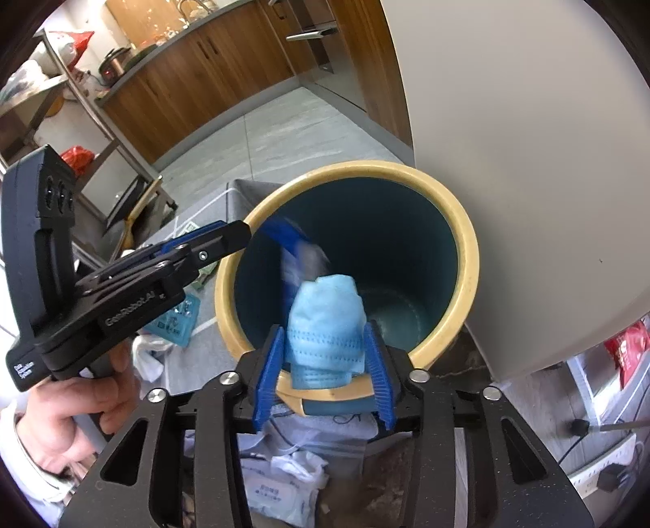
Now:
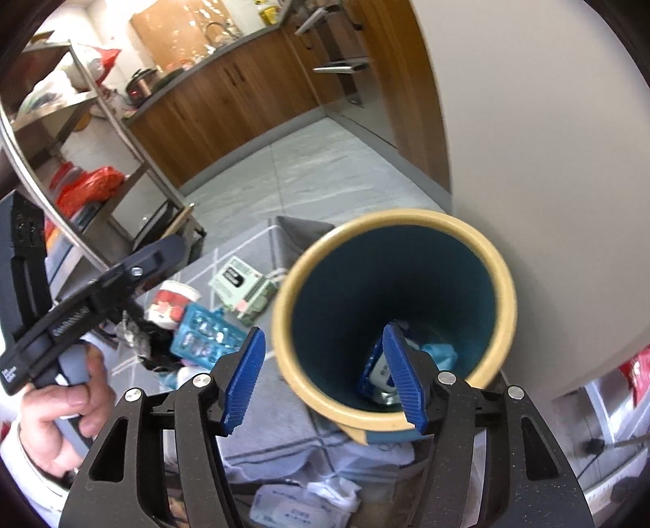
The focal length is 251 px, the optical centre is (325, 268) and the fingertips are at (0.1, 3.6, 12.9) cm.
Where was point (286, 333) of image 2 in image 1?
[229, 295]
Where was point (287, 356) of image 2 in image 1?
[229, 319]
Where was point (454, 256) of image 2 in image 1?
[414, 210]
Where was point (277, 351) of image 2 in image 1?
[220, 314]
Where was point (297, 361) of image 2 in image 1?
[237, 324]
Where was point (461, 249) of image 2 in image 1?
[421, 202]
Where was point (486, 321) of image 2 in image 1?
[447, 278]
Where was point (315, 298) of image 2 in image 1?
[264, 258]
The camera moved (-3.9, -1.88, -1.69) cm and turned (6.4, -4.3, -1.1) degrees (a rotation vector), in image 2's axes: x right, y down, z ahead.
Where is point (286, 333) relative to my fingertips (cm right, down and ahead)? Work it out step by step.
In image 1: (229, 295)
Lens distortion: too large to triangulate
Depth ≈ 26.4 cm
Right of the camera ≈ -4.2 cm
Down from the camera ≈ 7.0 cm
Offset = (right, down, depth) - fingertips = (-4.2, 7.0, 26.4) - (0.1, 3.6, 12.9) = (-4.3, 3.4, 13.5) cm
If I closed now, would that point be between the fingertips? no
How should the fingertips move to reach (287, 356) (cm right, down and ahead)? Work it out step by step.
In image 1: (229, 319)
Lens distortion: too large to triangulate
Depth ≈ 24.1 cm
Right of the camera ≈ -3.8 cm
Down from the camera ≈ 8.9 cm
Offset = (right, down, depth) - fingertips = (-3.8, 8.9, 24.1) - (0.1, 3.6, 12.9) = (-3.9, 5.3, 11.2) cm
If I closed now, would that point be between the fingertips? no
